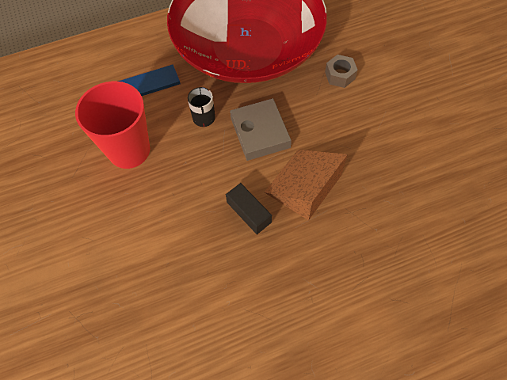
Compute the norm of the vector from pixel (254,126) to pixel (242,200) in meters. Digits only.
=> 0.113
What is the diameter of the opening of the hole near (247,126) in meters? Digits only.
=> 0.018
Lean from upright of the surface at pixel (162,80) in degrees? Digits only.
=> 90
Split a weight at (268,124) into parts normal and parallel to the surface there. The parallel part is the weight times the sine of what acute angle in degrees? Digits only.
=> 0
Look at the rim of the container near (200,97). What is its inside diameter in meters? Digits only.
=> 0.030
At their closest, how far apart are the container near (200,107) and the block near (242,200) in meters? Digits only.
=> 0.111
